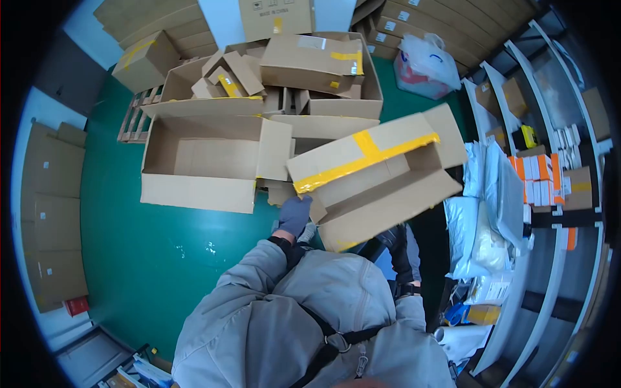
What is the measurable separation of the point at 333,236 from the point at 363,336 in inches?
15.26

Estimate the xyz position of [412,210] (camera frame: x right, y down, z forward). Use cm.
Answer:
(30.1, 4.1, 56.5)

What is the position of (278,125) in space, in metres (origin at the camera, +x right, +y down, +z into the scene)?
(-0.137, -0.270, 0.704)

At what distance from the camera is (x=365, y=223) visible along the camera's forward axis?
1.944 ft

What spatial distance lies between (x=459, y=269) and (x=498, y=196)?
0.39 metres

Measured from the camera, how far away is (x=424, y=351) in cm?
18.6

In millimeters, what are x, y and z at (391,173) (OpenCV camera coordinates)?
(361, -117, 892)

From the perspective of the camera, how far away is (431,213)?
0.93m

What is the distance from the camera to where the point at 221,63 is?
2.454 feet

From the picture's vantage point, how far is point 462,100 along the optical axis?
150.5cm

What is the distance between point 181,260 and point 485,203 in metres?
2.18

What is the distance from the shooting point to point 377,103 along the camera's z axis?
0.94 metres

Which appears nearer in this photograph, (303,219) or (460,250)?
(303,219)

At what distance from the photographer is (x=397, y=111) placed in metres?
1.71

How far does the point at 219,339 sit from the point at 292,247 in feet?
1.24

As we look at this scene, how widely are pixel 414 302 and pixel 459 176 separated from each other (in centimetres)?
70.8

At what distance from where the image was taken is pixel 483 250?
2.097 ft

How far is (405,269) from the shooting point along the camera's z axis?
1.670 ft

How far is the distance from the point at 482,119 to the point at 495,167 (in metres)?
1.16

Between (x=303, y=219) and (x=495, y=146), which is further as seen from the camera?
(x=495, y=146)
